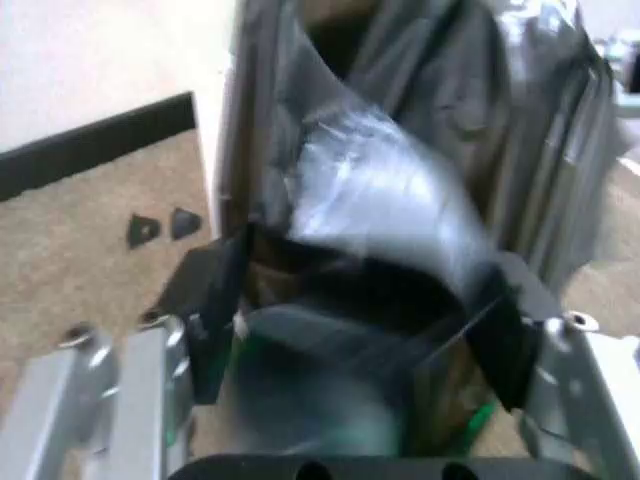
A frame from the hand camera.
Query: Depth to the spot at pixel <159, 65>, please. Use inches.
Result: It's 19.7in away.
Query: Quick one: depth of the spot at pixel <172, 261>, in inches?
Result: 16.8in or so.
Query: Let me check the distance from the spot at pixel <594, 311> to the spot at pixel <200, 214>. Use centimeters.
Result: ~60.0cm
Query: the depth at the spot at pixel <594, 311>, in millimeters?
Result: Its depth is about 481mm.
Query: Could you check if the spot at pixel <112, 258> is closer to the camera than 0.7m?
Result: yep
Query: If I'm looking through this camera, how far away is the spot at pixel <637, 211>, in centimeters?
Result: Roughly 63.1cm from the viewpoint.
